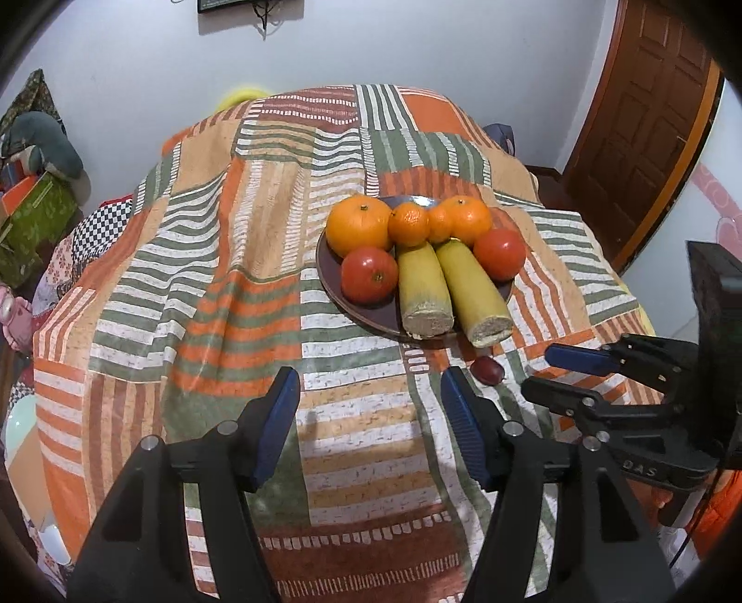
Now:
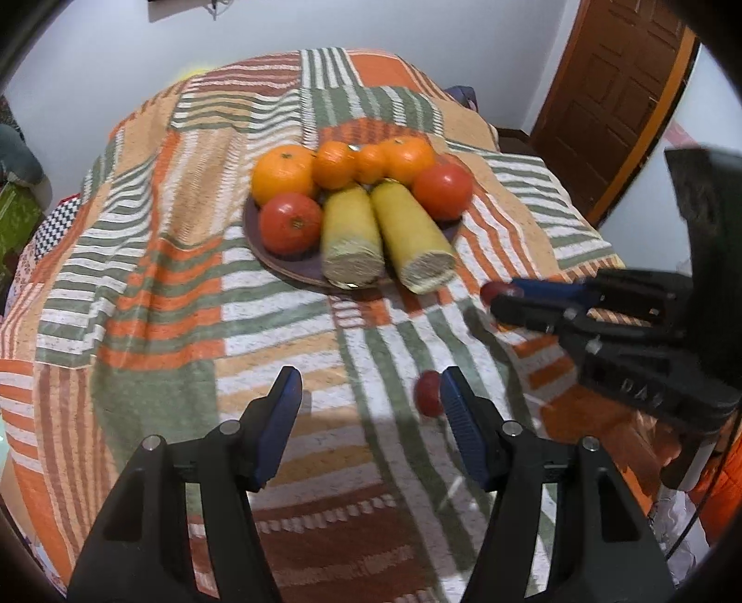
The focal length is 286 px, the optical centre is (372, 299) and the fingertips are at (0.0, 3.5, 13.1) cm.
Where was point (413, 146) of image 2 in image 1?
[474, 208]
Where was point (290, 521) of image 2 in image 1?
[360, 534]
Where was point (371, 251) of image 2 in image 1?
[446, 311]
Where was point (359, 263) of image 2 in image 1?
[436, 321]
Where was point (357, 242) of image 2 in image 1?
[435, 303]
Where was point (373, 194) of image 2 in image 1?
[440, 252]
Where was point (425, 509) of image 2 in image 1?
[473, 523]
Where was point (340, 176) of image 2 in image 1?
[416, 237]
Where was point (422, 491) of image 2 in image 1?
[472, 509]
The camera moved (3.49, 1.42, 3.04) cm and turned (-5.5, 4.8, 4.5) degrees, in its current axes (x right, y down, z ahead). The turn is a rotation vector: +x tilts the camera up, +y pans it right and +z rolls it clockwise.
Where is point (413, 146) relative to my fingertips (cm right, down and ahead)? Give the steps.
In image 1: (474, 208)
Lens distortion: too large to triangulate
Depth ≈ 22.8 cm
Right of the camera ≈ 3.7 cm
Down from the camera ≈ -13.6 cm
Offset = (right, down, depth) − fingertips = (3.7, -13.6, 22.8) − (0.0, 3.5, 13.1) = (3.7, -17.1, 9.7) cm
Between the fingers? no
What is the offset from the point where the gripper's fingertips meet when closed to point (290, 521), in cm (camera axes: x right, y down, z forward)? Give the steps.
In image 1: (360, 534)
Lens distortion: too large to triangulate
Depth ≈ 11.1 cm
Right of the camera ≈ -4.3 cm
Down from the camera ≈ 11.6 cm
Offset = (right, down, depth) − fingertips = (-4.3, 11.6, 11.1) − (0.0, 3.5, 13.1) = (-4.3, 8.1, -2.0) cm
Between the fingers? no
